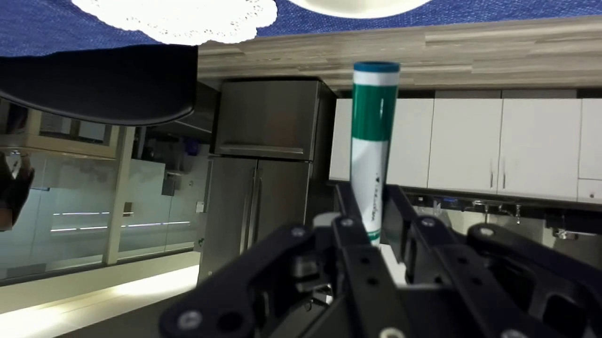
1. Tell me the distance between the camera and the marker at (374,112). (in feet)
~0.5 ft
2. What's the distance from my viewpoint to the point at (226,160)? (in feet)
~10.2 ft
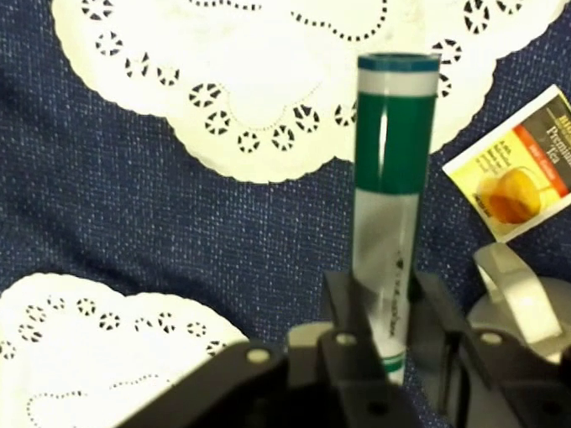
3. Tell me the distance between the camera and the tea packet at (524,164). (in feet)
~1.0 ft
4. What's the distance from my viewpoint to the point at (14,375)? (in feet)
~1.2 ft
